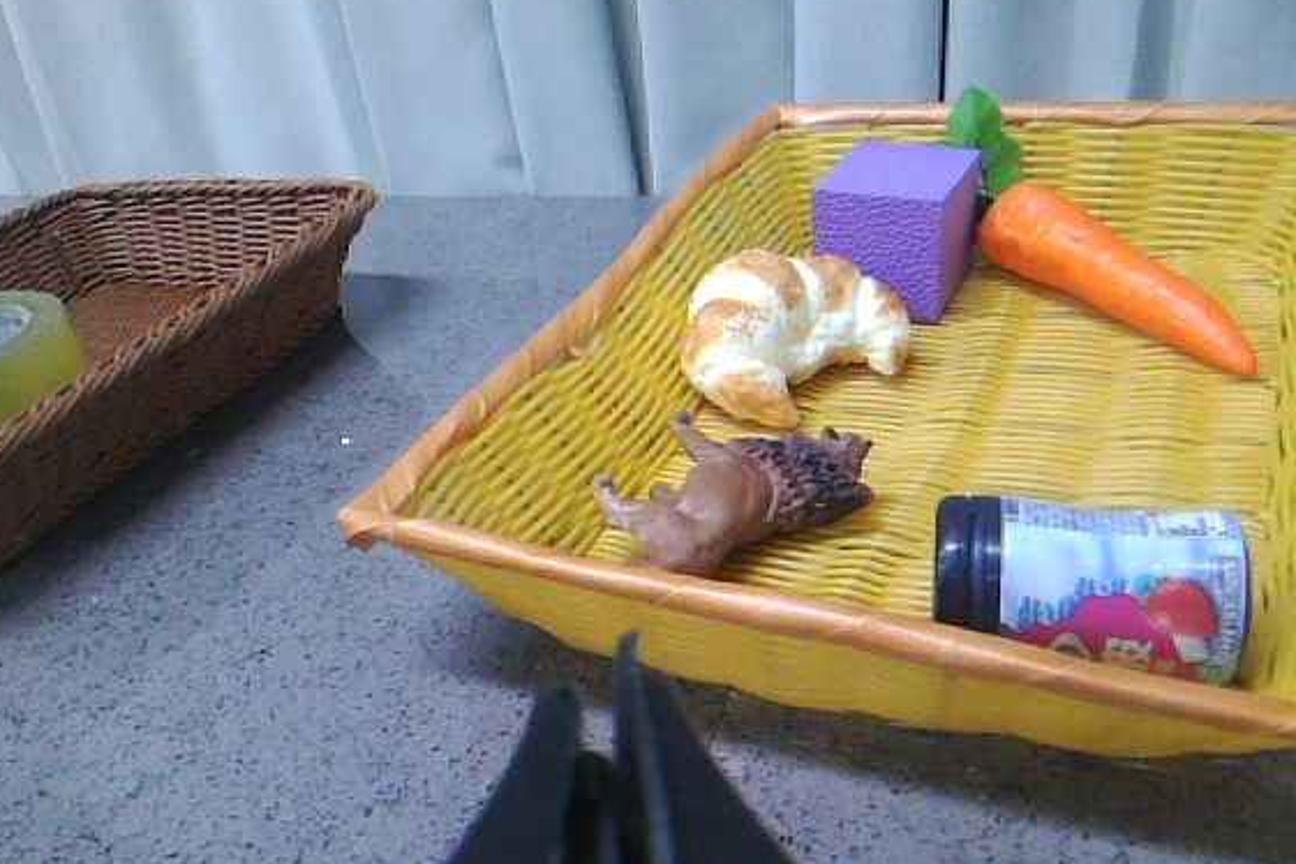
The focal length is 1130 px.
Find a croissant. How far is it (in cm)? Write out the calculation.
Location: (770, 317)
Edge pixels: (686, 329), (907, 350)
Size in pixels = √((907 - 686)² + (350 - 329)²) = 222 px
Actual size ≈ 9.5 cm
Depth = focal length × actual size / size in pixels = 1130 × 9.5 / 222 = 48.4 cm
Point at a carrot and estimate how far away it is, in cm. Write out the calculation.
Location: (1038, 232)
Edge pixels: (990, 209), (1246, 337)
Size in pixels = √((1246 - 990)² + (337 - 209)²) = 286 px
Actual size ≈ 12.3 cm
Depth = focal length × actual size / size in pixels = 1130 × 12.3 / 286 = 48.6 cm
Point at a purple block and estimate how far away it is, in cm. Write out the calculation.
Location: (895, 206)
Edge pixels: (814, 223), (970, 236)
Size in pixels = √((970 - 814)² + (236 - 223)²) = 157 px
Actual size ≈ 7.3 cm
Depth = focal length × actual size / size in pixels = 1130 × 7.3 / 157 = 52.5 cm
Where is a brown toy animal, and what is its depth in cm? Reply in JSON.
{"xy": [756, 486], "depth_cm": 38.4}
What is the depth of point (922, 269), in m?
0.506
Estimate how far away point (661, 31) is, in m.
0.707
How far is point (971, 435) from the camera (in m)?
0.449
